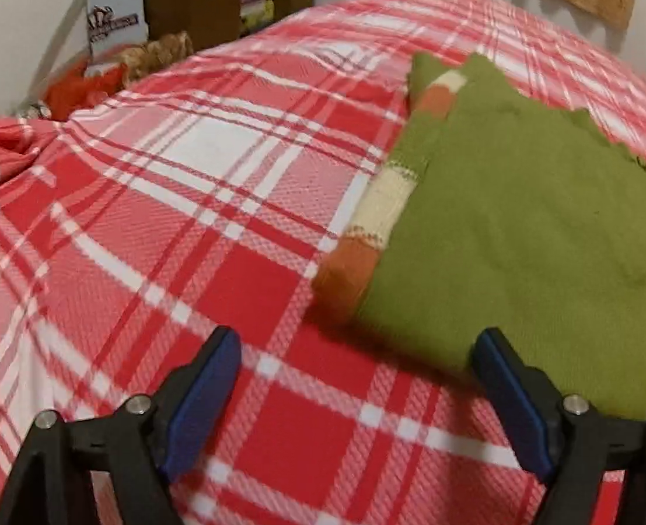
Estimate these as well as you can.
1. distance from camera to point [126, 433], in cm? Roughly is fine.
approx. 7 centimeters
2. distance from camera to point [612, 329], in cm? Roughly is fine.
approx. 13 centimeters
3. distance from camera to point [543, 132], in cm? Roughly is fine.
approx. 20 centimeters
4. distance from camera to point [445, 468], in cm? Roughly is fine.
approx. 10 centimeters
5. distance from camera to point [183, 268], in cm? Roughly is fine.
approx. 13 centimeters
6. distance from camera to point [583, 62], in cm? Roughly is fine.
approx. 51 centimeters
